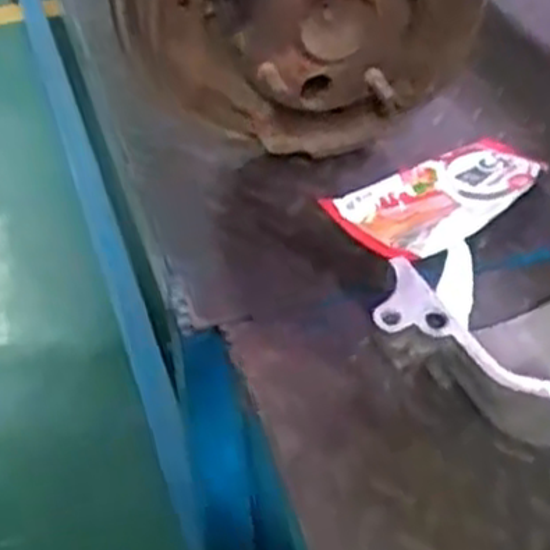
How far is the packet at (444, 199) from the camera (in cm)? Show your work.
Opposite edges: (349, 236), (543, 164)
Physical size ≈ 15.2 cm
Size in pixels = sqrt((543 - 349)^2 + (236 - 164)^2) = 207 px
Focal length ≈ 960 px
Depth = focal length * physical size / size in pixels = 960 * 15.2 / 207 = 70.5 cm
